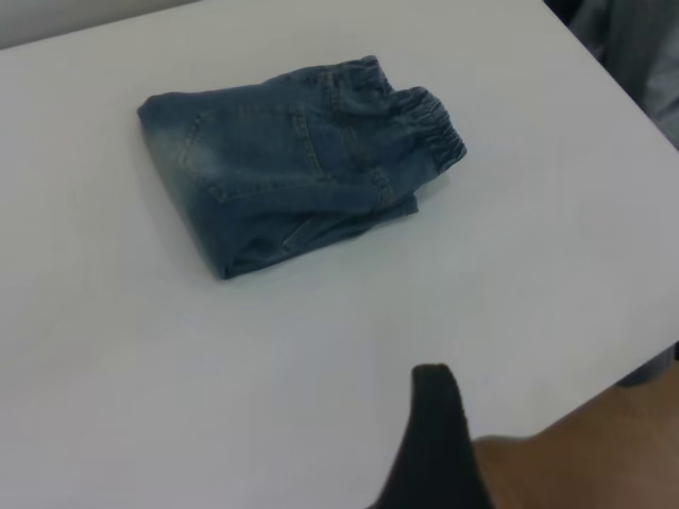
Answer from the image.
the pants near 288,158 depth from viewpoint (inches):
23.5
farther object (pixel 103,399 | pixel 245,35):
pixel 245,35
depth to pixel 152,17 (inches):
29.5
pixel 474,384 / the pants near 288,158 distance (inches):
10.3
dist pixel 103,399 to pixel 434,206 (inches):
14.1
